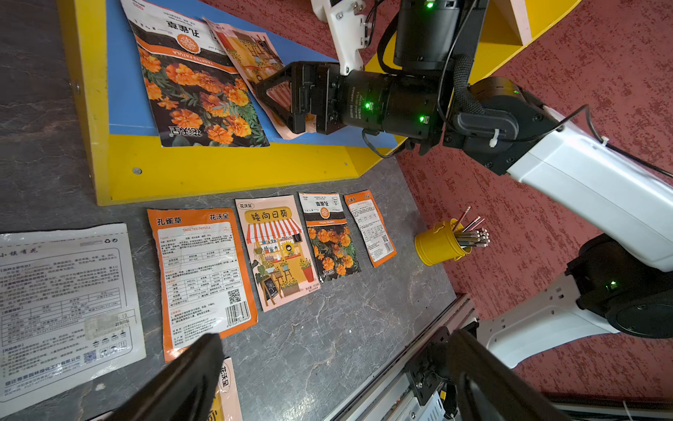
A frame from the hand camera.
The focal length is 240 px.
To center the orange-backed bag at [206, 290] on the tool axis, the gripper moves 16.7 cm to the left and 14.2 cm down.
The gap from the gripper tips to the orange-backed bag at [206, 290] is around 27.8 cm.
